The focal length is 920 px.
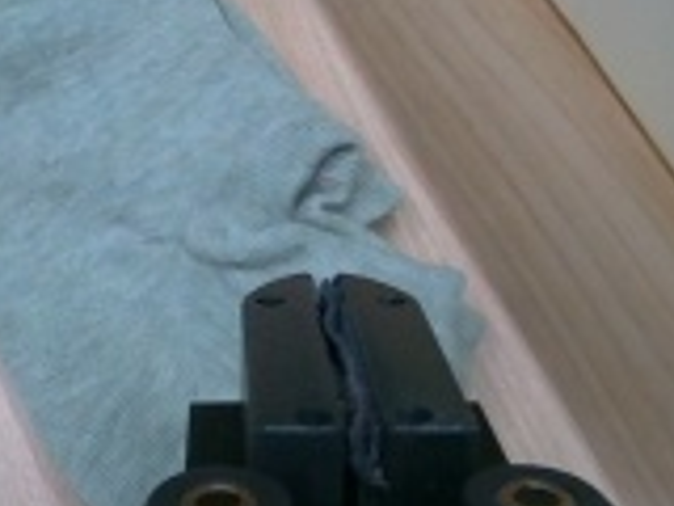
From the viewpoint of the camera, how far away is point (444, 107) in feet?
0.647

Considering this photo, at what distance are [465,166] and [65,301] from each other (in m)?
0.087

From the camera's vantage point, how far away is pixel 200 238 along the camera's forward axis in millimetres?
187

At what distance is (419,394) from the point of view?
0.075 meters

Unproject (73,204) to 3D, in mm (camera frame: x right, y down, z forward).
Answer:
(-56, -10, 190)

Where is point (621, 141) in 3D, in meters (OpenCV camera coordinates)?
(0.057, -0.023, 0.194)

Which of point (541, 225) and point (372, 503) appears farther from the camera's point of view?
point (541, 225)

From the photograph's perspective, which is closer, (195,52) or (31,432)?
(31,432)

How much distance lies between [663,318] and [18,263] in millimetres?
129

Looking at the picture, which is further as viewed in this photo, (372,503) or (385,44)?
(385,44)

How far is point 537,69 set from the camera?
20.0 centimetres

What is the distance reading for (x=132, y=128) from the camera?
194 mm

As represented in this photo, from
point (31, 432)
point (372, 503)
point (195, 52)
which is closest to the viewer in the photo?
point (372, 503)

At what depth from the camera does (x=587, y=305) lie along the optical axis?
0.597ft

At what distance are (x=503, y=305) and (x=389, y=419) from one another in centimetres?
11.4

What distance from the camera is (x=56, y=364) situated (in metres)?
0.178

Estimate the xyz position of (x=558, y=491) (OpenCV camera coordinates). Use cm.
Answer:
(1.6, 1.8, 6.8)

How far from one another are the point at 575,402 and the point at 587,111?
61 mm

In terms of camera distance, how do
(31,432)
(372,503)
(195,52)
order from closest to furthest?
(372,503), (31,432), (195,52)

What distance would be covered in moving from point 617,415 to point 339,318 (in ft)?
0.331

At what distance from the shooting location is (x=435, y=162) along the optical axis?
0.193 meters

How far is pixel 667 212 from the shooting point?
0.618ft

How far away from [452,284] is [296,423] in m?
0.113
